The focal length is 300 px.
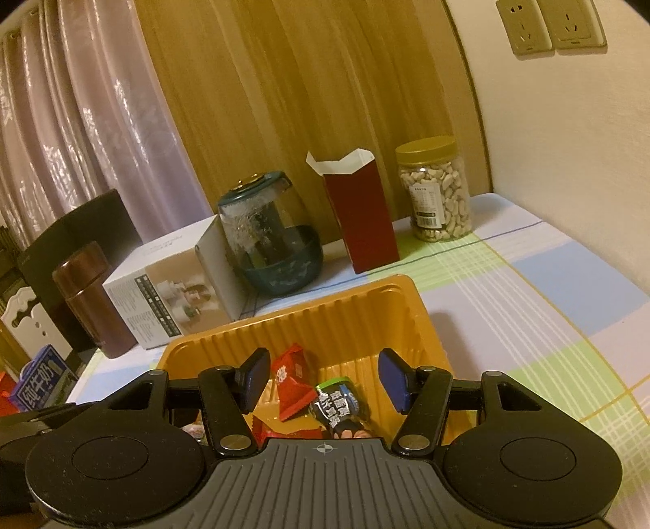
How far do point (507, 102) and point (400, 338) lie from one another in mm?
399

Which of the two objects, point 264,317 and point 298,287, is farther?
point 298,287

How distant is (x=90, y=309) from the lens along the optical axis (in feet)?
1.333

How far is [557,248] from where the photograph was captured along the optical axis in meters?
0.310

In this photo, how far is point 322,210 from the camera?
50.7 cm

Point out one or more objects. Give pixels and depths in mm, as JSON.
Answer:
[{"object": "red pack", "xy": [290, 379], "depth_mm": 257}]

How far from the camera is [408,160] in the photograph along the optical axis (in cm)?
38.2

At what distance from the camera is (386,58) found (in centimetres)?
38.8

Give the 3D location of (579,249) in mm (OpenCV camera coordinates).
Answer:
(331, -41, 290)

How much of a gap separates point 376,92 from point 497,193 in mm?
295

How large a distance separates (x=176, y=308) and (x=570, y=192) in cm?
57.2

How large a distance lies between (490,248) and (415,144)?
18.2 centimetres

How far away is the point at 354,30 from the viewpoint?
36.3cm

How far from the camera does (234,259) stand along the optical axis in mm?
460

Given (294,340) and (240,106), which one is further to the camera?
(240,106)

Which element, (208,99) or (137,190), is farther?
(137,190)

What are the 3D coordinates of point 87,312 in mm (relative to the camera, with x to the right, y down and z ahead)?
(-409, 54, 406)

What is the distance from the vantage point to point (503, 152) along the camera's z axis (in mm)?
425
